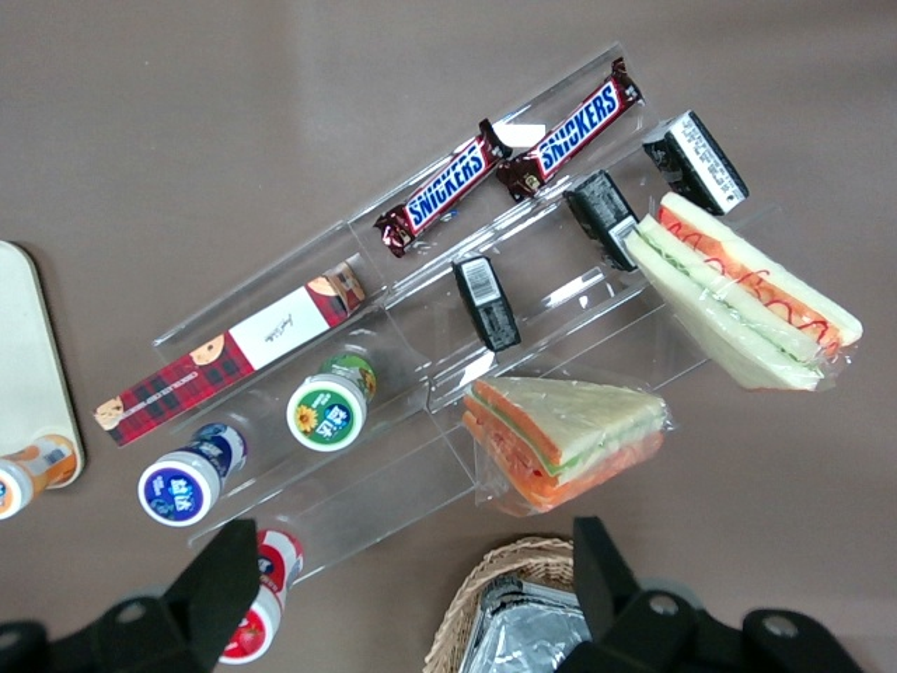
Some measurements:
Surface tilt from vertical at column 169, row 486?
84 degrees
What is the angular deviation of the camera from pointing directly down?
12 degrees
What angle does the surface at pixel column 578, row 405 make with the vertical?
5 degrees
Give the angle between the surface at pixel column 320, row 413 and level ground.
3 degrees
